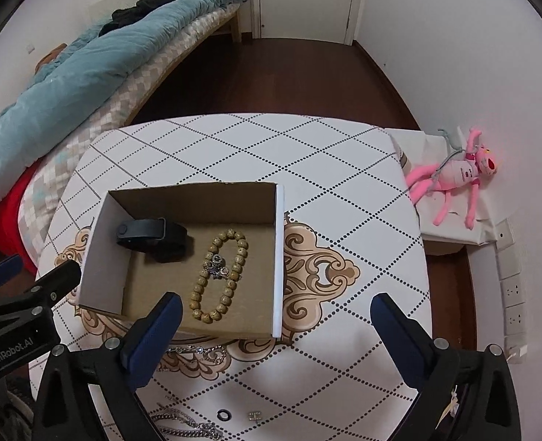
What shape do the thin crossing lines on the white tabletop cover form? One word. diamonds
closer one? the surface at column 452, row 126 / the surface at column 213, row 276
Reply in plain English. The surface at column 213, row 276 sits closer.
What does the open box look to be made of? cardboard
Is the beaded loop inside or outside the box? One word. inside
